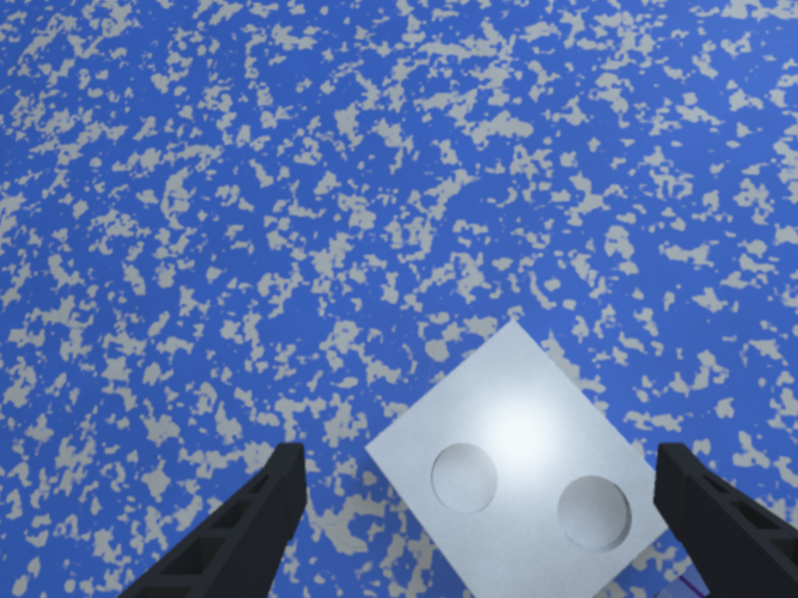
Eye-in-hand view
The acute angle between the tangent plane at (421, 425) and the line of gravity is 90°.
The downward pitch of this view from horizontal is 71°.
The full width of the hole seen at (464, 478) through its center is 2 cm.
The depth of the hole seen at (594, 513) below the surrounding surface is 1 cm.
